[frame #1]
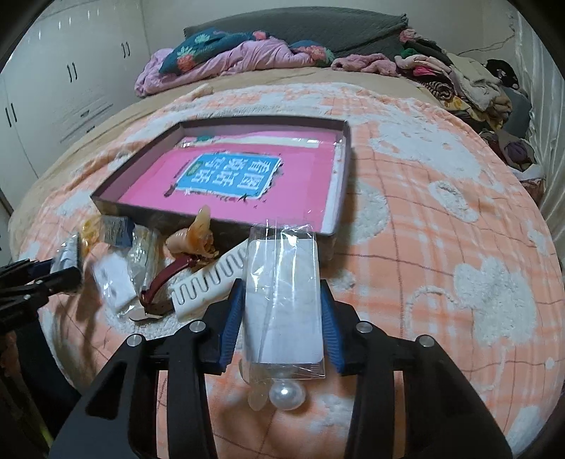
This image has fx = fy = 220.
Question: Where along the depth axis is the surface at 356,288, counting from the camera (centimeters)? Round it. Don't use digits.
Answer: Fifteen centimetres.

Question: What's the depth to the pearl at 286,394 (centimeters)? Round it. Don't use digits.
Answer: Nine centimetres.

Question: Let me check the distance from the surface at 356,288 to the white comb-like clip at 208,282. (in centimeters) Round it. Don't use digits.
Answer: Ten centimetres.

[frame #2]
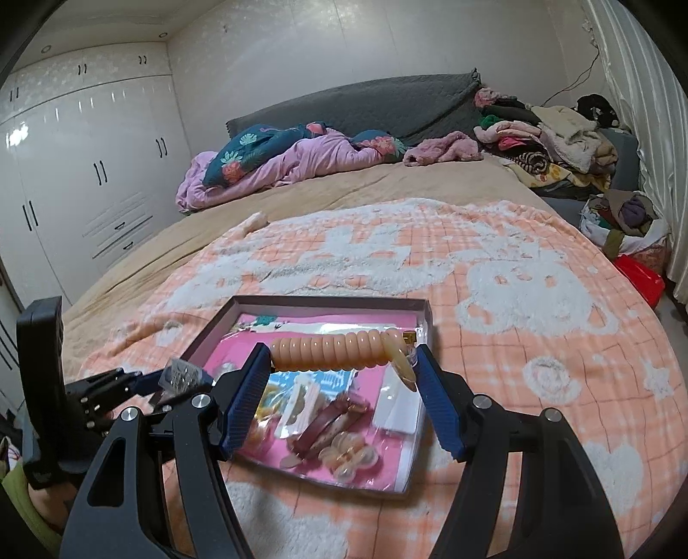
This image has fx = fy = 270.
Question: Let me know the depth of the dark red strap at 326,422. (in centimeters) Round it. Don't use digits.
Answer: Twenty-one centimetres.

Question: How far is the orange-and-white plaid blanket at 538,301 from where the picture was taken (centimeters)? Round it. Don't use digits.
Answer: Thirty centimetres.

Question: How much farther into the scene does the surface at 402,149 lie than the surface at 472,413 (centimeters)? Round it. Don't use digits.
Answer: One hundred twenty-seven centimetres.

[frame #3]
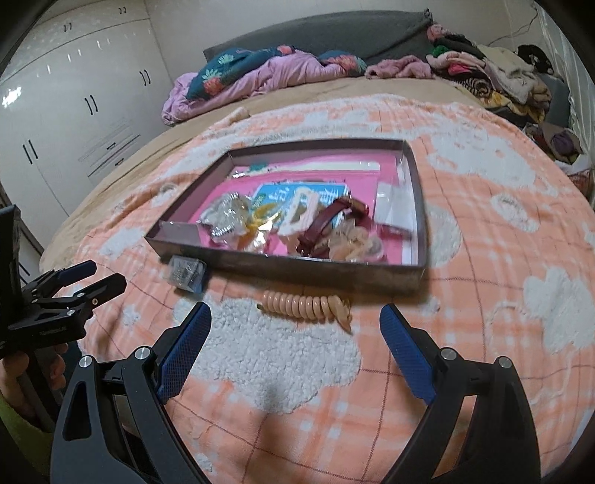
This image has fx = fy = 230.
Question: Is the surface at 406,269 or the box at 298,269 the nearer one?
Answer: The surface at 406,269.

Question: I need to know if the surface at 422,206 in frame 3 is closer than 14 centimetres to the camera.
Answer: No.

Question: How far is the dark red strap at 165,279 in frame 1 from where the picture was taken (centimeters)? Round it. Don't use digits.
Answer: Fourteen centimetres.

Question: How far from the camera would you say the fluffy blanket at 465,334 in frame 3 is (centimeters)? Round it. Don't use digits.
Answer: Twelve centimetres.

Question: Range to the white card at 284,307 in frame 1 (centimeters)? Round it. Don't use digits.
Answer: Eleven centimetres.

